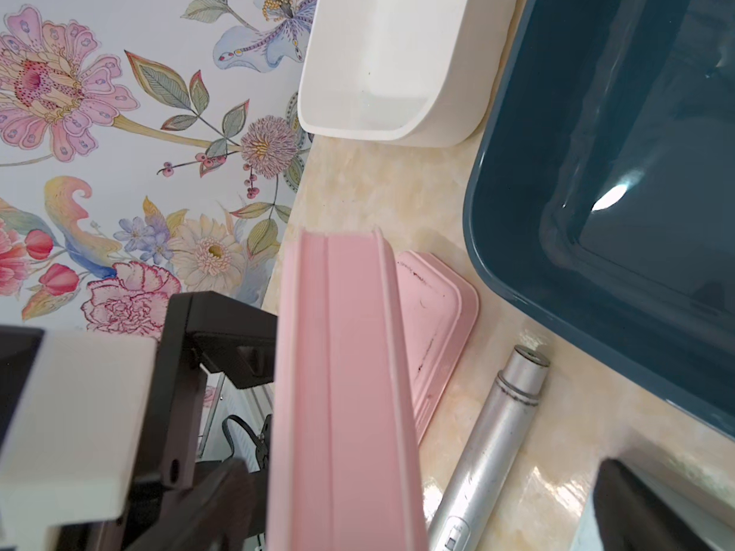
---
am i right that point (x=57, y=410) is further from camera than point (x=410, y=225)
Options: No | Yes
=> No
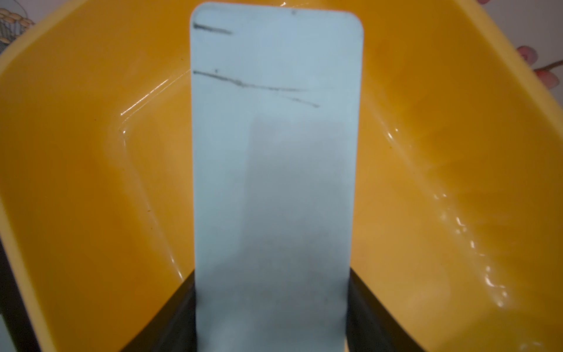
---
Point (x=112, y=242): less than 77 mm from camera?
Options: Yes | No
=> No
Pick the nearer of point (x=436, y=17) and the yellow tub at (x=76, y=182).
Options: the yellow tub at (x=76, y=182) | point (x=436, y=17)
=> point (x=436, y=17)
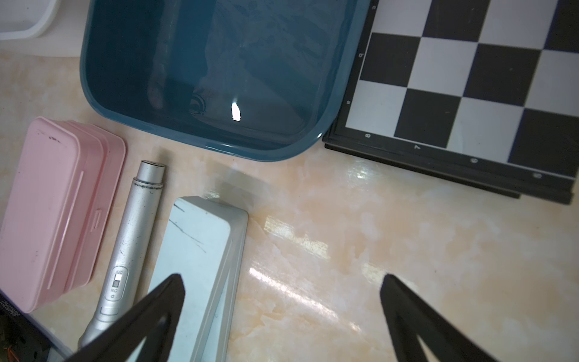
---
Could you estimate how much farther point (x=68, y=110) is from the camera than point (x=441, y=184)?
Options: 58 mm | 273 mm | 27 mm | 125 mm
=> 125 mm
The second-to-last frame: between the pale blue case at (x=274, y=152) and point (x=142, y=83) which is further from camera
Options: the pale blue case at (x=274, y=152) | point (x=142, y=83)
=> point (x=142, y=83)
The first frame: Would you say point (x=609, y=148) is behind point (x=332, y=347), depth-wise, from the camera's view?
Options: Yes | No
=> Yes
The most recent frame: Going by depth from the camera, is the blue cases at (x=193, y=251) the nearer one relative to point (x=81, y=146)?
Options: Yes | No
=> Yes
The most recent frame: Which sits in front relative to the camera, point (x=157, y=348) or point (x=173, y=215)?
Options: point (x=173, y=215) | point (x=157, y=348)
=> point (x=157, y=348)
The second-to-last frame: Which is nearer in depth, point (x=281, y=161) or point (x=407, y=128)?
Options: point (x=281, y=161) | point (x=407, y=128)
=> point (x=281, y=161)
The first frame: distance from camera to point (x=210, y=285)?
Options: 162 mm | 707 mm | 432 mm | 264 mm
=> 707 mm
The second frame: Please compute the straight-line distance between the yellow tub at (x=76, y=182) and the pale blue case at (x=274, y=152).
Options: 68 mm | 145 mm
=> 145 mm
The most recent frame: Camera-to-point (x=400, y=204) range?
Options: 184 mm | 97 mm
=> 184 mm
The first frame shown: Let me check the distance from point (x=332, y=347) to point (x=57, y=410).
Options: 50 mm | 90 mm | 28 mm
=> 50 mm
